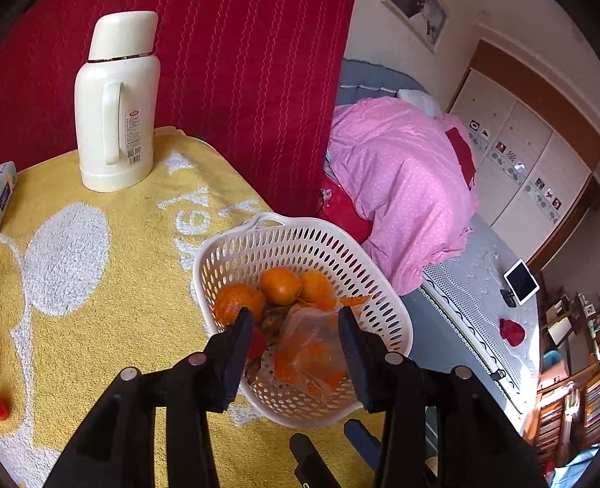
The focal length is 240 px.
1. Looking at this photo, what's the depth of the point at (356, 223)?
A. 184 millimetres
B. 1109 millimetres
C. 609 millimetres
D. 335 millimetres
B
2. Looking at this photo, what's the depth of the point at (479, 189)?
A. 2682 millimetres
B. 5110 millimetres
A
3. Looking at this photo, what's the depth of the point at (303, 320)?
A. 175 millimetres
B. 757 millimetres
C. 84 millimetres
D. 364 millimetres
A
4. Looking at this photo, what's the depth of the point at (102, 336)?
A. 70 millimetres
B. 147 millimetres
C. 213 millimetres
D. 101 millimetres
B
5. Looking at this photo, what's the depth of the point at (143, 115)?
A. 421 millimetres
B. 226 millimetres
B
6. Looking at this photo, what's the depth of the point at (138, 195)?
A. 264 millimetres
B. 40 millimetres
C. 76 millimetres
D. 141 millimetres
A
